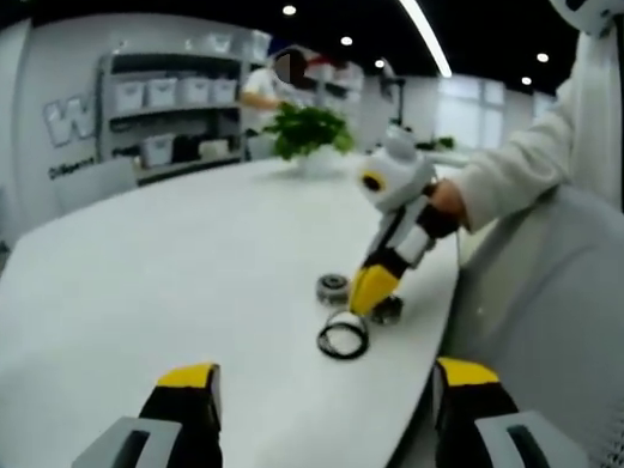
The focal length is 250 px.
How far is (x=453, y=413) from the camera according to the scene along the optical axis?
0.060 m

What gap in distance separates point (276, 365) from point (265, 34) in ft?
11.023

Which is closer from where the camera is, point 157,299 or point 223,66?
point 157,299

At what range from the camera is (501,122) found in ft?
10.901

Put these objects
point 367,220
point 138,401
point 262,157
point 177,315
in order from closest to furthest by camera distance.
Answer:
point 138,401 → point 177,315 → point 367,220 → point 262,157

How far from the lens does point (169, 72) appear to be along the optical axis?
6.521ft

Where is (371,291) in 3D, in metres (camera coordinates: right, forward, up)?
(0.054, 0.223, -0.052)

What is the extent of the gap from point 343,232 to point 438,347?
0.967ft

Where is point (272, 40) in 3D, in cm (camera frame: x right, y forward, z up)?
(-58.8, 284.7, 280.0)

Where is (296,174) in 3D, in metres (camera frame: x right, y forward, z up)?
(-0.065, 1.034, 0.248)

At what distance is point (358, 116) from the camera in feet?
14.807

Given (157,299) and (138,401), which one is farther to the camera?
(157,299)

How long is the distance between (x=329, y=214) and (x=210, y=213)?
287mm

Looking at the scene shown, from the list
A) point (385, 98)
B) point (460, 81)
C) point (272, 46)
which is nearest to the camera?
point (385, 98)

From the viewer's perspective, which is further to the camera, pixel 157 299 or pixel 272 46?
pixel 272 46

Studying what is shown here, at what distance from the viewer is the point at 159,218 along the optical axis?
1.838 feet

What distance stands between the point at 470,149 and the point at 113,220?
497.6cm

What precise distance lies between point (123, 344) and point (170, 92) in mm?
2291

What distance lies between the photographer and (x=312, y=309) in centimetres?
27.6

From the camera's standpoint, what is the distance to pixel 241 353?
21.3 cm

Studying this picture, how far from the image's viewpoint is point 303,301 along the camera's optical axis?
290 millimetres

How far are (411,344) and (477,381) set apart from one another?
16.4cm

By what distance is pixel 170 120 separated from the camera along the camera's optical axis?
2.278 m
